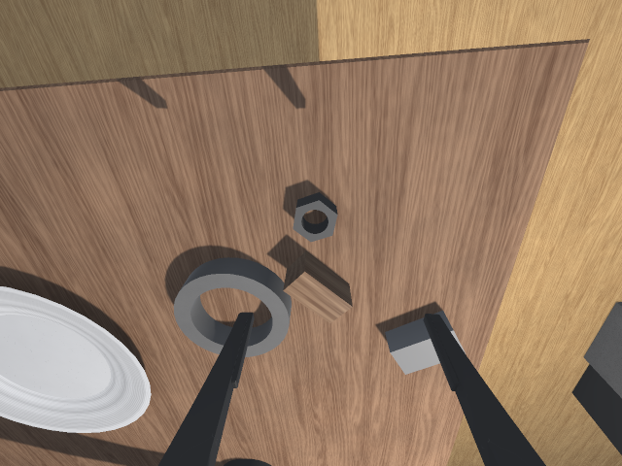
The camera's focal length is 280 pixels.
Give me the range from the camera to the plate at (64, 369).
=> Approx. 33.9 cm.
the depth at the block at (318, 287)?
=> Approx. 23.4 cm.
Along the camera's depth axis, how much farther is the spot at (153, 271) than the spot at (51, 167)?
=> Approx. 4.7 cm.
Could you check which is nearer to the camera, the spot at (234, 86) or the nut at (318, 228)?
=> The spot at (234, 86).
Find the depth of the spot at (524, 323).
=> Approx. 112.0 cm.
